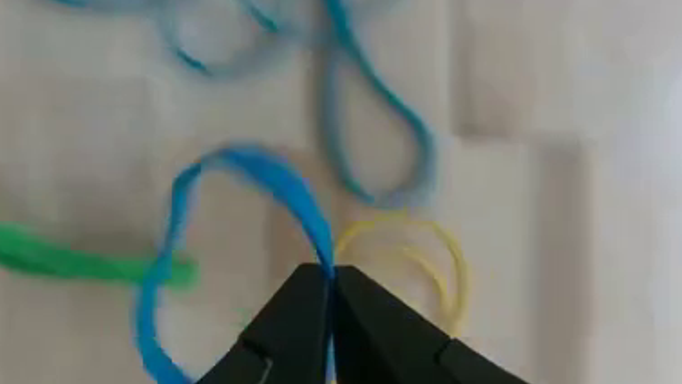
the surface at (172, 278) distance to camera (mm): 163
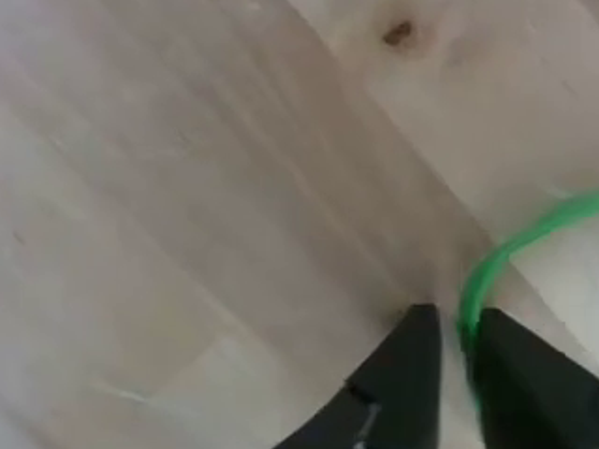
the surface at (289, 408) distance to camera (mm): 113
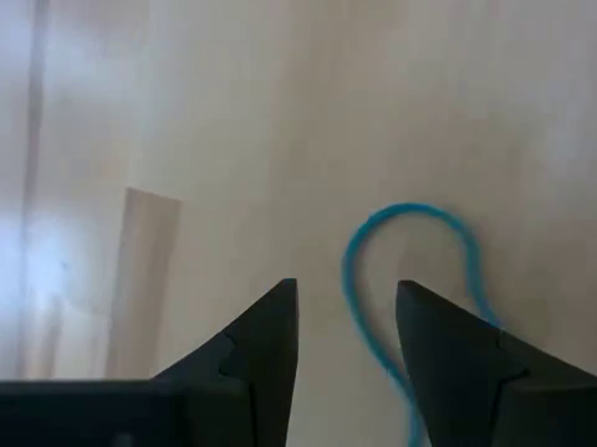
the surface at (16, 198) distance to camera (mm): 166
